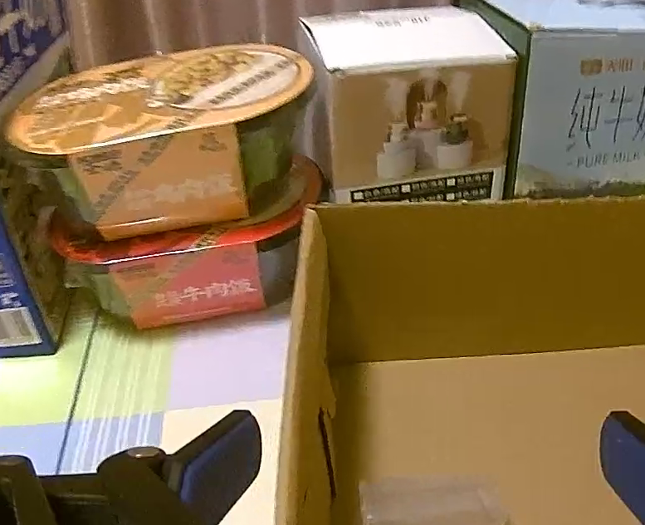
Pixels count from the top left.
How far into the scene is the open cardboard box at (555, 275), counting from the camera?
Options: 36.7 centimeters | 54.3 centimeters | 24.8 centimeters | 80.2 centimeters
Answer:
36.7 centimeters
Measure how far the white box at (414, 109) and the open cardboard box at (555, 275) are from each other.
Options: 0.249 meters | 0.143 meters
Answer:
0.143 meters
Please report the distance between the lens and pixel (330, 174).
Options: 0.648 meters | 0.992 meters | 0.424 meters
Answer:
0.424 meters
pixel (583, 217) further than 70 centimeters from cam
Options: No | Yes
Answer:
No
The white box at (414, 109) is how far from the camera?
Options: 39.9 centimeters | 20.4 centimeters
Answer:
39.9 centimeters
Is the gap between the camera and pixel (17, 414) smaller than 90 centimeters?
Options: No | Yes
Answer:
Yes
